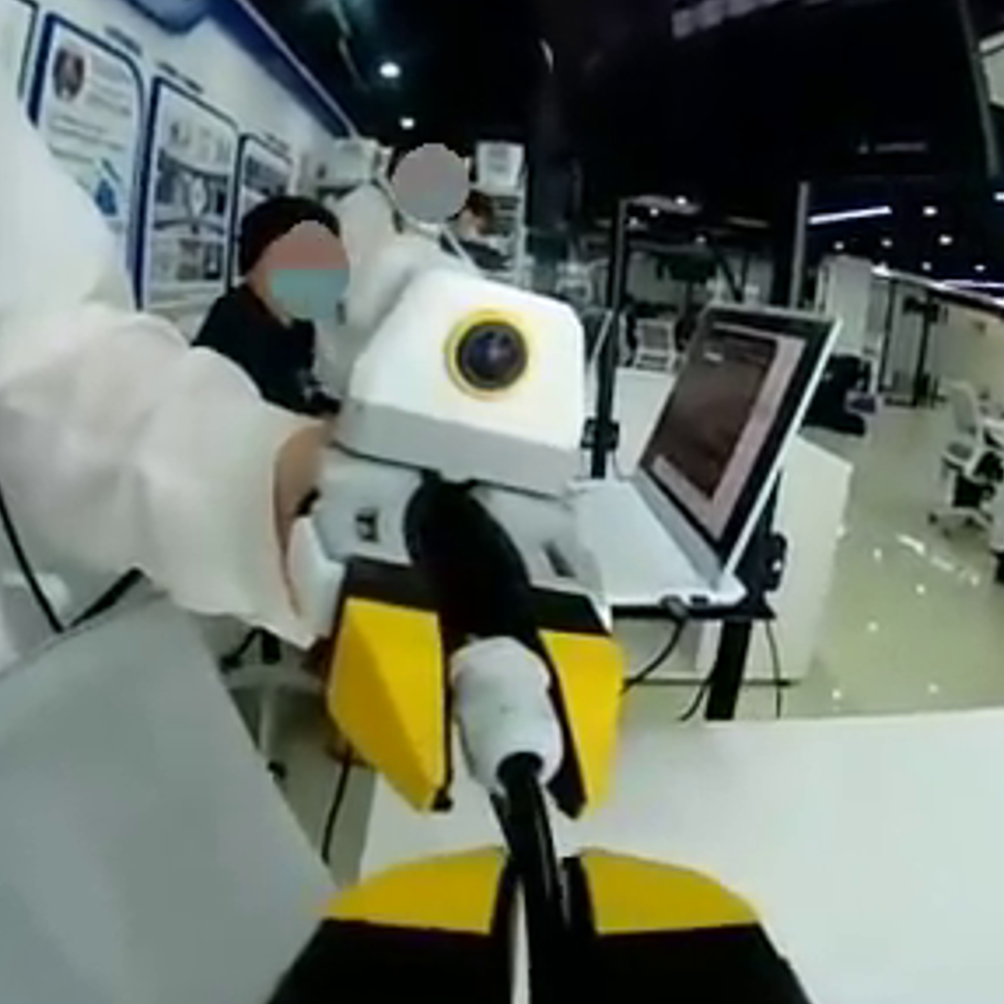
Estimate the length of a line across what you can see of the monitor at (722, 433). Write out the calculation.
True size ≈ 21.9 cm
Edge pixels: (685, 520), (776, 312)
Size in pixels = √((776 − 685)² + (520 − 312)²) = 227 px
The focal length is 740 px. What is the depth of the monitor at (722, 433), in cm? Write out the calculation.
Depth = focal length × true size ÷ size in pixels = 740 × 21.9 ÷ 227 = 71.4 cm
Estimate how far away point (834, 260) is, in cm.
541.1
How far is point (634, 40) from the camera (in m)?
0.644
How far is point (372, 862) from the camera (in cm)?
45.9
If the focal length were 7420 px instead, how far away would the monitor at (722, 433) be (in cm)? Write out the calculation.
Depth = focal length × true size ÷ size in pixels = 7420 × 21.9 ÷ 227 = 715.9 cm
